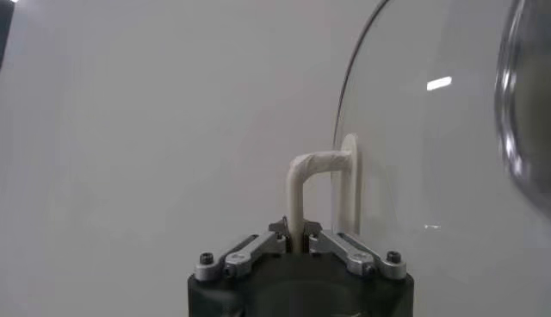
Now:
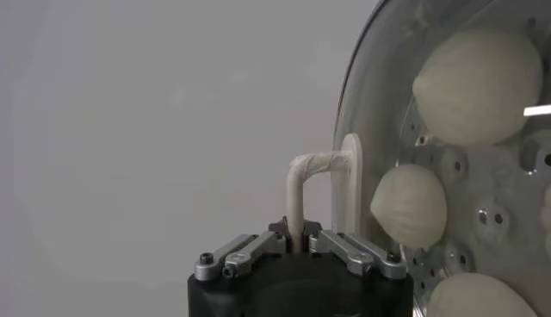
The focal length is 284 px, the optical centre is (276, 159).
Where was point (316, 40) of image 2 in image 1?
out of view
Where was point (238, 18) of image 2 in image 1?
out of view
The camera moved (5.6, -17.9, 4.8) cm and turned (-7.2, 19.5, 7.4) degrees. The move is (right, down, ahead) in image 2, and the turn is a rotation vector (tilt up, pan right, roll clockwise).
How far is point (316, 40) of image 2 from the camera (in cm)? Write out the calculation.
Match in image 1: out of view, so can't triangulate
Estimated depth ≈ 45.5 cm
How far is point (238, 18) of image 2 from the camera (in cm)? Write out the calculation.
Match in image 1: out of view, so can't triangulate
Estimated depth ≈ 43.9 cm
